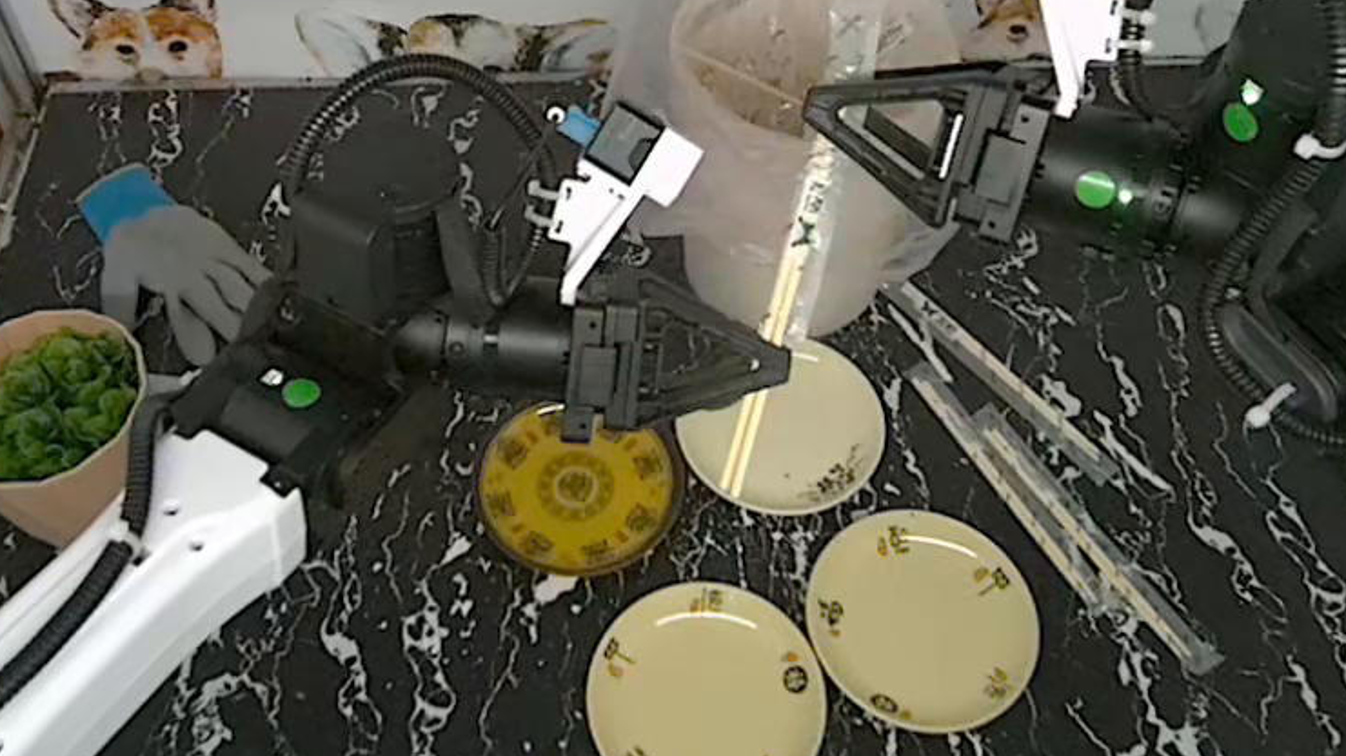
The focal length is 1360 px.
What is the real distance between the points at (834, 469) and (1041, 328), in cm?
22.1
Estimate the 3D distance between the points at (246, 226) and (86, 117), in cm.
21.5
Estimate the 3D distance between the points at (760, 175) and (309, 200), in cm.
38.6
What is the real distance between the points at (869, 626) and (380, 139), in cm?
52.8
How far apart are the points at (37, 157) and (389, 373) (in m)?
0.754
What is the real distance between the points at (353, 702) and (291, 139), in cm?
51.2
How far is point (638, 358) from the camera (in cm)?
60.8
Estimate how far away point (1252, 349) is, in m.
0.512
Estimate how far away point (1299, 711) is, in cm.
87.8
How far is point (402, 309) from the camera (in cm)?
58.1
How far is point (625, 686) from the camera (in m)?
0.880
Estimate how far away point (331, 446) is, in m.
0.543
